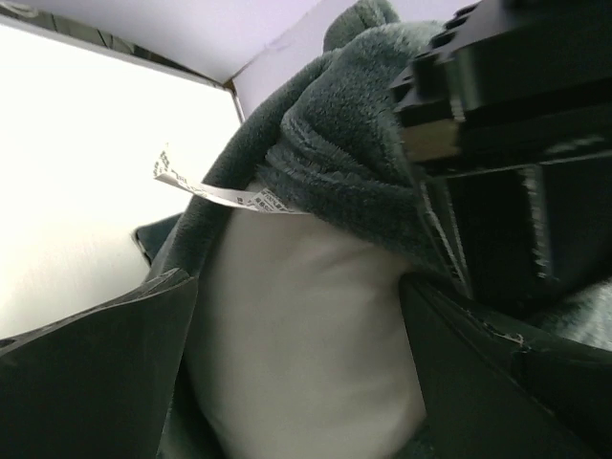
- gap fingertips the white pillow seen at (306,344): 2.6 cm
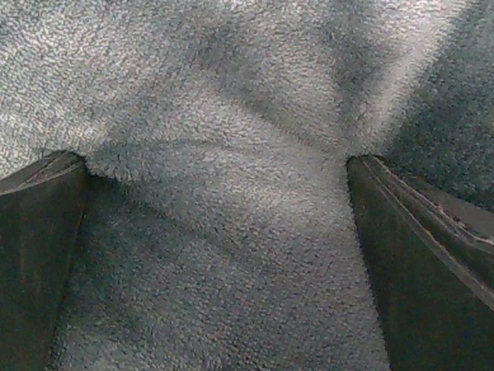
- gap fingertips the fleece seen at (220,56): 3.7 cm
